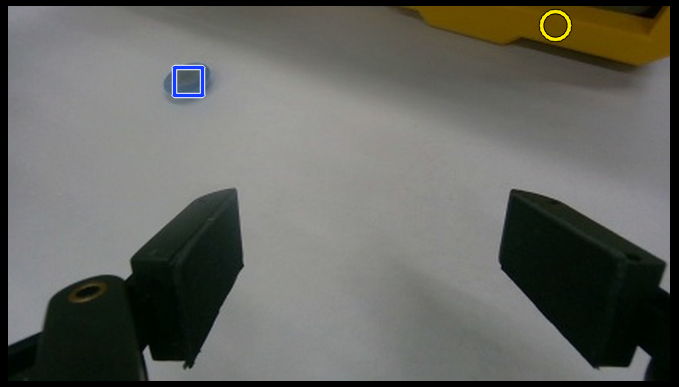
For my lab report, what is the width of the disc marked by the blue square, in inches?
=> Looks like 1.2 inches.
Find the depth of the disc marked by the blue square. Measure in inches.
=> Its depth is about 8.2 inches.
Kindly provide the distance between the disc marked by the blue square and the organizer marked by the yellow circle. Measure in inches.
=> It's about 8.4 inches.
